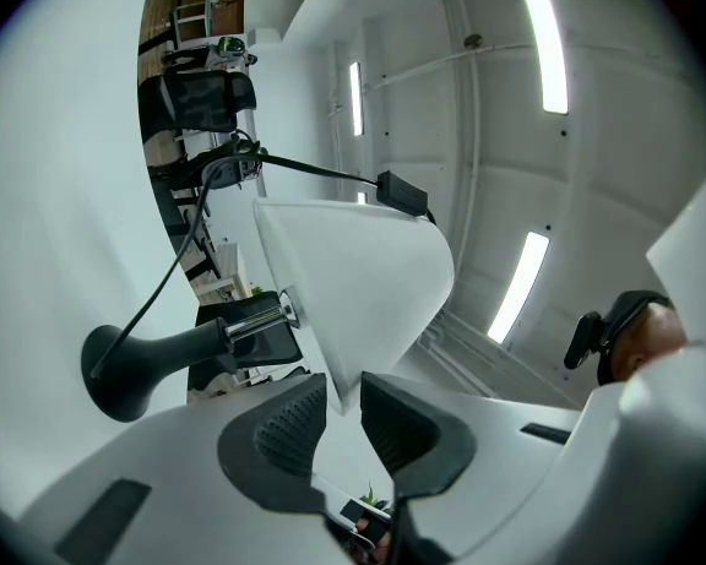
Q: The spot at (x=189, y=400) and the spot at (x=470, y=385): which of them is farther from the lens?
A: the spot at (x=470, y=385)
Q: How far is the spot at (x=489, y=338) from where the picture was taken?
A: 1.77 m
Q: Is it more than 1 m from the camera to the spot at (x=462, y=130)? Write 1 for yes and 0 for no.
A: 1
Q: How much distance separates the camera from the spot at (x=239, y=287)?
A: 1.35 m
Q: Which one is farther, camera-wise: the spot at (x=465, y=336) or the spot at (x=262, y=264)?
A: the spot at (x=262, y=264)
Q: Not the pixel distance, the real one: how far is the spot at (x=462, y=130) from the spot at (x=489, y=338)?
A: 2.55 m
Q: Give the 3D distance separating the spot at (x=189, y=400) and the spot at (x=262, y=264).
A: 3.31 m
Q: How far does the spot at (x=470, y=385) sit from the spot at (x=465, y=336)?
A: 0.75 m
